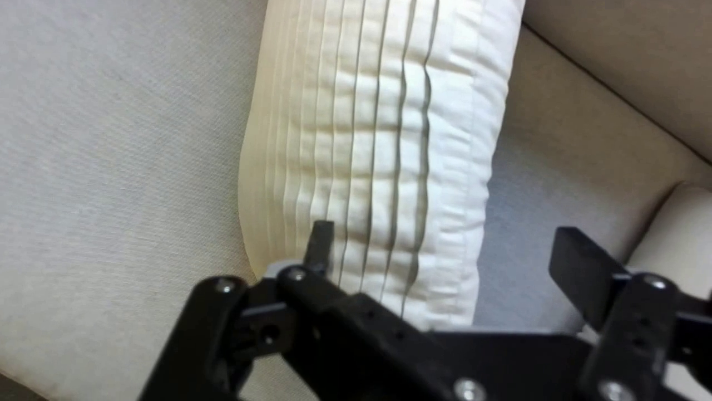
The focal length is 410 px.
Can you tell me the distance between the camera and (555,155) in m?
0.46

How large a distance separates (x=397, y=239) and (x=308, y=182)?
0.06 meters

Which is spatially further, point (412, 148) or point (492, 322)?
point (492, 322)

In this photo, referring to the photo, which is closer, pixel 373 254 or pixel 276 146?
pixel 373 254

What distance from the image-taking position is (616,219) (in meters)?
0.46

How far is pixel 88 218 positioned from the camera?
1.273 feet

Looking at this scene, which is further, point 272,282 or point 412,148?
point 412,148

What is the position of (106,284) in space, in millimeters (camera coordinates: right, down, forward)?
(-242, 79, 390)

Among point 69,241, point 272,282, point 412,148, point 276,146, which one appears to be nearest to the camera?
point 272,282

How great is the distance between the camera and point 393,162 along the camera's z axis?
20.4cm

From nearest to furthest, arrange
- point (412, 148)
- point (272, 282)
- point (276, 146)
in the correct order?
point (272, 282) → point (412, 148) → point (276, 146)

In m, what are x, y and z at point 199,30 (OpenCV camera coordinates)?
(-0.158, -0.168, 0.403)

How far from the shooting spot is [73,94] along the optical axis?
0.39 metres

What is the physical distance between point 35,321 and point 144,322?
9.9 cm

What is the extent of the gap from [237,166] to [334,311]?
0.34 meters

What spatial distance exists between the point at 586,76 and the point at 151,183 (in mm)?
474

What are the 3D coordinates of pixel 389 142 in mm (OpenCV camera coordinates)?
(15, -29, 204)

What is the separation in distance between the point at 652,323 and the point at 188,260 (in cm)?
38.8

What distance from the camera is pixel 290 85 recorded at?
240 millimetres

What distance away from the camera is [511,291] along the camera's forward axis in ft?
1.46

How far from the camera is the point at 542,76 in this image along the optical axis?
0.45m

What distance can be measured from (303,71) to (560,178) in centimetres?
34.3

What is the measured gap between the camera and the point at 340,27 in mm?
215
